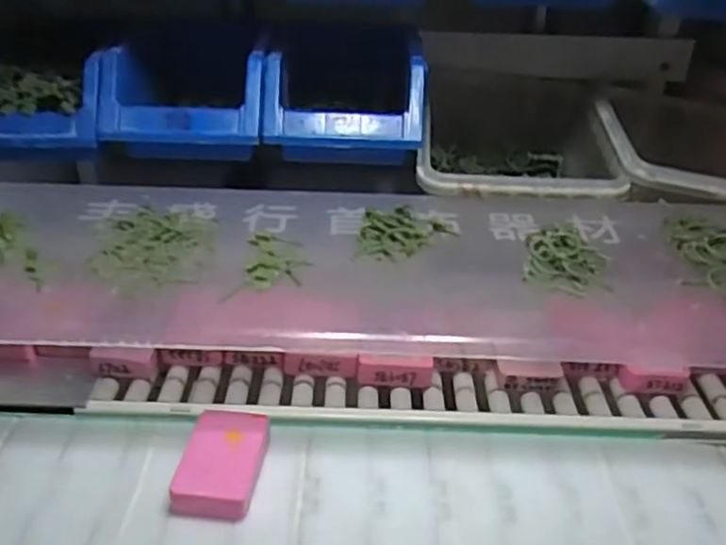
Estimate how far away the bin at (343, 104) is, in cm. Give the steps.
Edges: (262, 96), (423, 95)
Physical size ≈ 13.2 cm
Apparent size = √((423 - 262)² + (96 - 95)²) = 161 px
Focal length ≈ 690 px
Distance from the camera = focal length · physical size / apparent size = 690 · 13.2 / 161 = 56.6 cm
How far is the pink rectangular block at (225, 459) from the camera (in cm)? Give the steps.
Edges: (235, 412), (204, 517)
Physical size ≈ 6.6 cm
Apparent size = √((235 - 204)² + (517 - 412)²) = 109 px
Distance from the camera = focal length · physical size / apparent size = 690 · 6.6 / 109 = 41.8 cm
